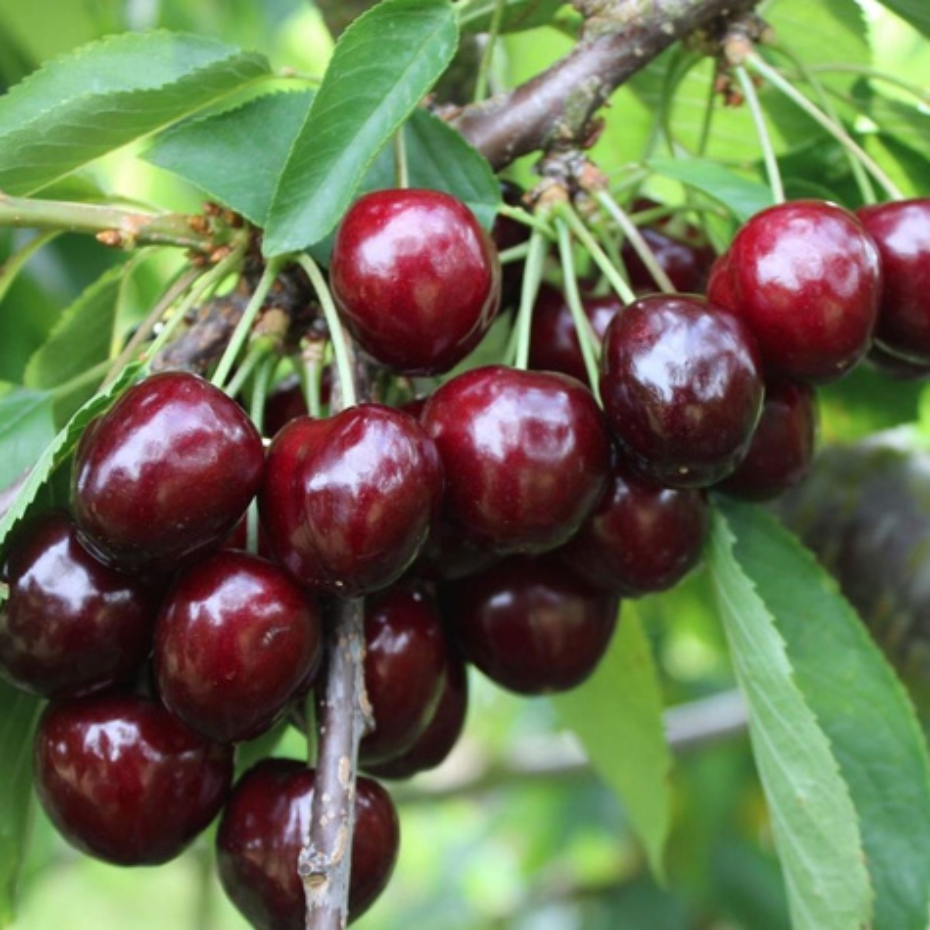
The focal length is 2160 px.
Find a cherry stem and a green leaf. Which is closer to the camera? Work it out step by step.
Cherry stem: at (578, 308), depth ≈ 30.0 cm
Green leaf: at (627, 731), depth ≈ 35.0 cm
Compare the depths: 30.0 < 35.0
Closer to the camera: cherry stem
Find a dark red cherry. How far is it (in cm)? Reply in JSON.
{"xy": [165, 472], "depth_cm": 26.6}
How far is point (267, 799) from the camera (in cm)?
28.2
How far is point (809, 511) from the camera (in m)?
0.42
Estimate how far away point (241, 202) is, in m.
0.29
